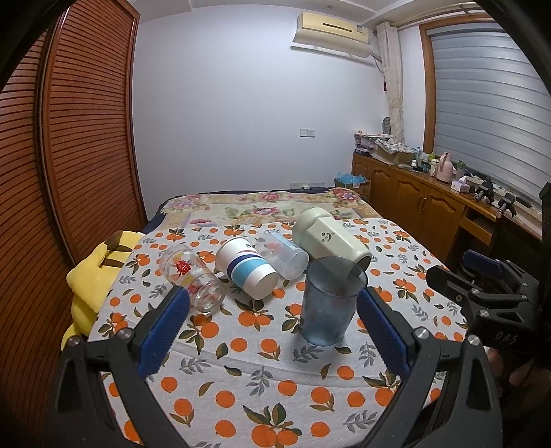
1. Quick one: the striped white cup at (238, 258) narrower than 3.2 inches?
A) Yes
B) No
A
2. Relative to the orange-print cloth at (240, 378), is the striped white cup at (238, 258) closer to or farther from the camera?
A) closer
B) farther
B
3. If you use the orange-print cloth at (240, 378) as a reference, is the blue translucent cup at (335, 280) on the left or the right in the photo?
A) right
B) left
A
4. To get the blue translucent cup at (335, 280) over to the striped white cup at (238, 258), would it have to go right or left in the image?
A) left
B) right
A
